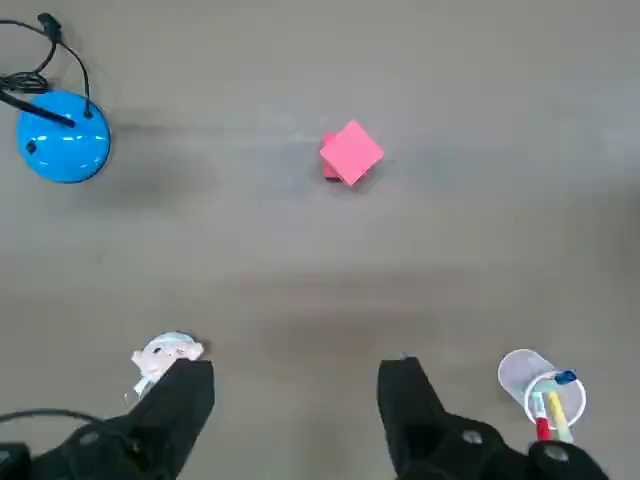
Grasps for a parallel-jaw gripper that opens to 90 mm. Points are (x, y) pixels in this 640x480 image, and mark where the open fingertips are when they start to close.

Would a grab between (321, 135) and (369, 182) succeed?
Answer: Yes

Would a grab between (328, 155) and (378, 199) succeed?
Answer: No

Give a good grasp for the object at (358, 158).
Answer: [[327, 176], [372, 134]]

